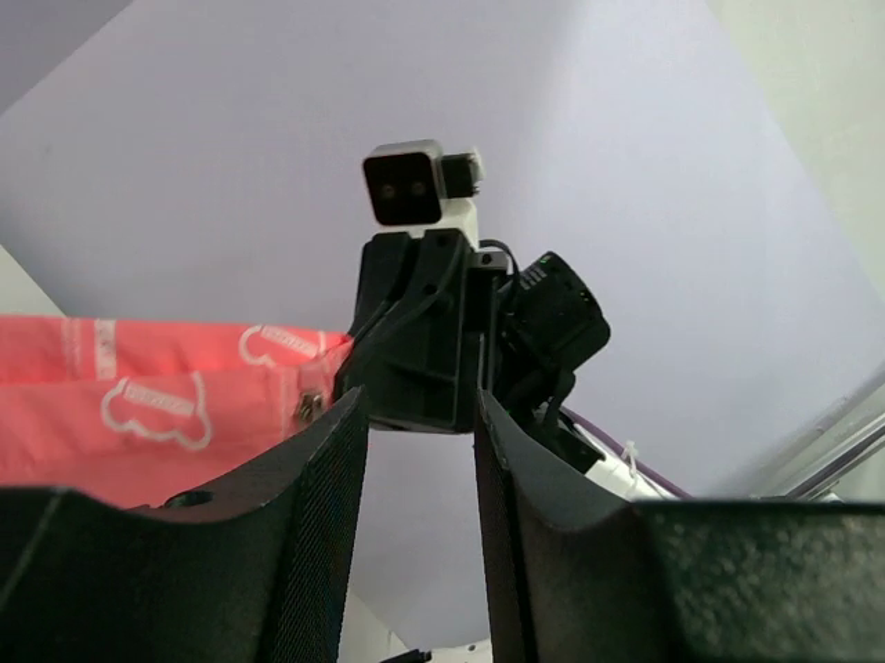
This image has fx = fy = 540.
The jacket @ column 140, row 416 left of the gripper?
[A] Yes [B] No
[A]
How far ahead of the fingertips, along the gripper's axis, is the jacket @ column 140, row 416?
0.9cm
